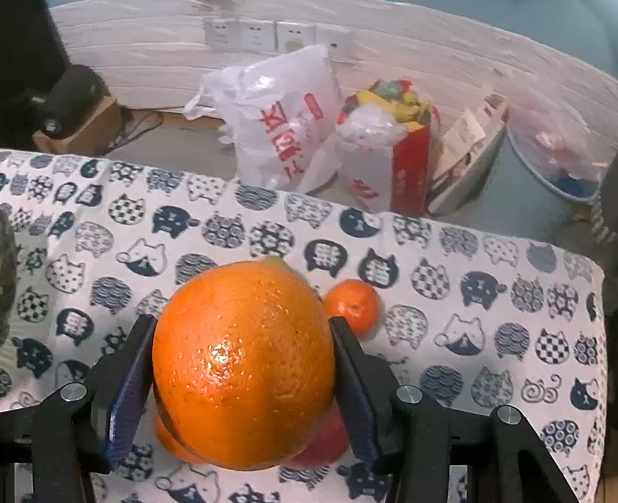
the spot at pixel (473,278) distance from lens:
31.2 centimetres
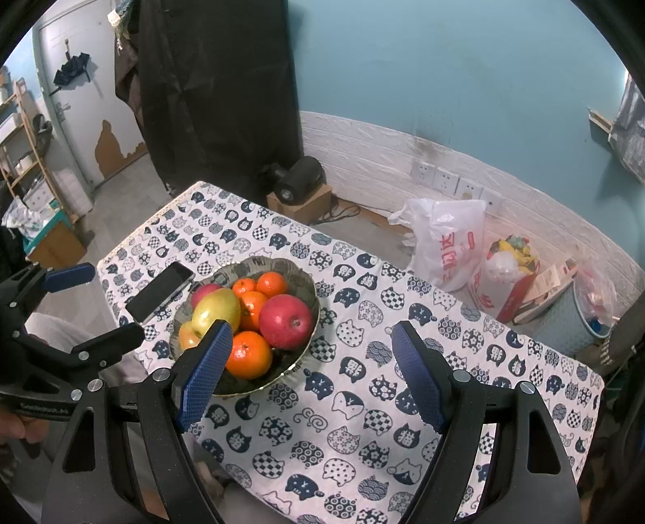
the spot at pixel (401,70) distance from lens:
57.6 centimetres
